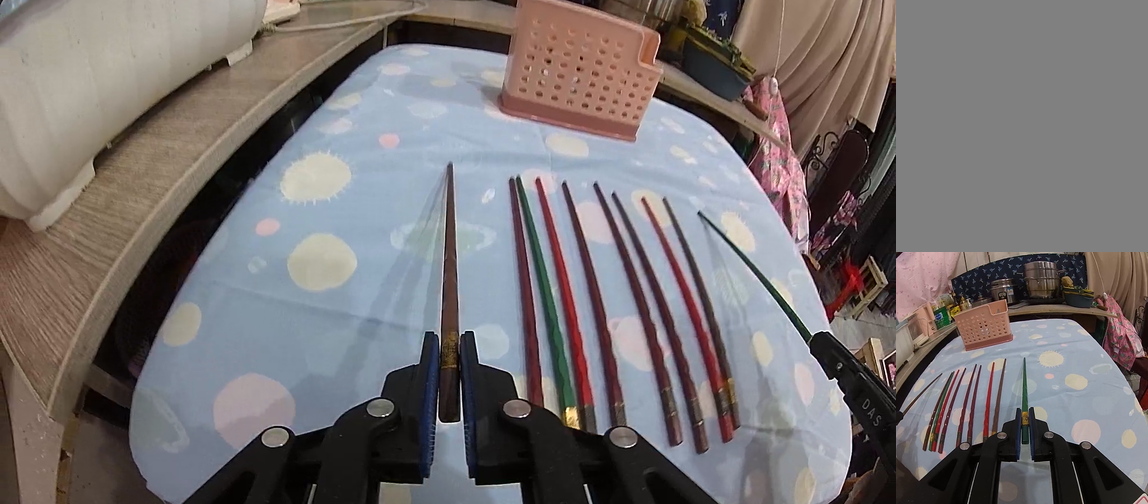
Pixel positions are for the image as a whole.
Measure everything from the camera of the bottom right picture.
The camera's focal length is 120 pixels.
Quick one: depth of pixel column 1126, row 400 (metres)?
0.163 m
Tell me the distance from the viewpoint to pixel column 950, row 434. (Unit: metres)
0.176 m
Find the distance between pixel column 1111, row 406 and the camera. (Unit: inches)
6.5 in
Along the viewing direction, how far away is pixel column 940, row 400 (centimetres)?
24.5 cm
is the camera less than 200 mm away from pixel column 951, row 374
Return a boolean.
false
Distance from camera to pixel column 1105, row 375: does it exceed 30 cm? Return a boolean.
false
